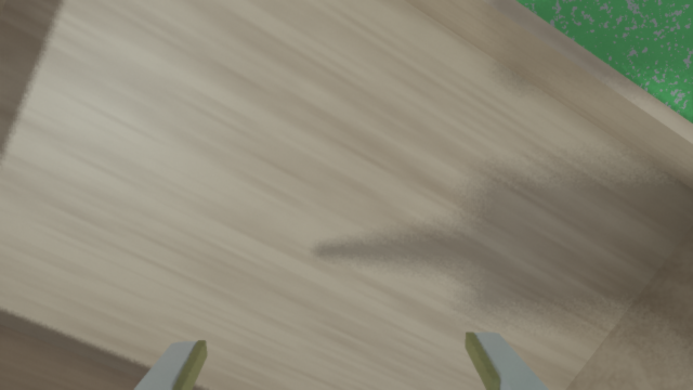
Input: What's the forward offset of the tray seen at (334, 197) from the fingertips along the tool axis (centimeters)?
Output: approximately 6.3 cm
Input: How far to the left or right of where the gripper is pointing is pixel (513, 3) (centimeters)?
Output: right: 4.5 cm
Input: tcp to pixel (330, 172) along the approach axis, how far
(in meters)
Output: approximately 0.063 m
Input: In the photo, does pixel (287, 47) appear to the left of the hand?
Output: yes
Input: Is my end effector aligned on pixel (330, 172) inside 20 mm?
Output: no
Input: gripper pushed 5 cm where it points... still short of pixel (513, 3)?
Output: no
